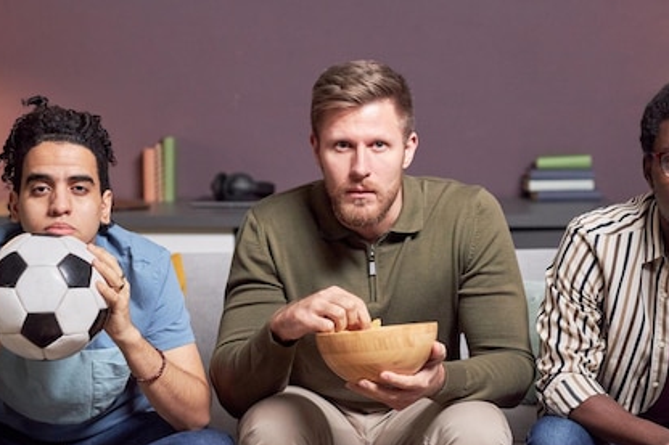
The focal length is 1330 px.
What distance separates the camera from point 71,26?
4.54m

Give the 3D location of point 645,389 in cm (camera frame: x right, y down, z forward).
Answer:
(57, 31, 242)

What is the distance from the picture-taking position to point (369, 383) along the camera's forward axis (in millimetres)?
2044

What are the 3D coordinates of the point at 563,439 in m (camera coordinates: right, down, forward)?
(0.40, 0.38, 2.28)

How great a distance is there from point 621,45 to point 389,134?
7.96 ft

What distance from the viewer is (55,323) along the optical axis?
1965 mm

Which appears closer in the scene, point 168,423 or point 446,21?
point 168,423

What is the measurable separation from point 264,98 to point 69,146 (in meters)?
2.29

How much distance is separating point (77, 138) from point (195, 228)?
1.74m

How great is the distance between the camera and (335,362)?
2.02 meters

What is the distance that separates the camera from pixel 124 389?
8.02 ft

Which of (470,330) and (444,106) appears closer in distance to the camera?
(470,330)

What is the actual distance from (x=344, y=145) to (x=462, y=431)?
1.79ft

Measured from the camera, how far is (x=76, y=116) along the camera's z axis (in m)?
2.38

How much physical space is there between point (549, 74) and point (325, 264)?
7.61ft

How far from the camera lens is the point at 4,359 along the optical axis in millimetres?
2358

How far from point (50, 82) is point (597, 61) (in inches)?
73.9

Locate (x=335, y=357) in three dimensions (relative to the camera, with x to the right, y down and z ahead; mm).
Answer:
(1, 205, 2008)

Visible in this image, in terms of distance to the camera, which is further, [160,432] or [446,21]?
[446,21]

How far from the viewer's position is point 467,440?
7.25 ft

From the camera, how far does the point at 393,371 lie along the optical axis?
202 cm
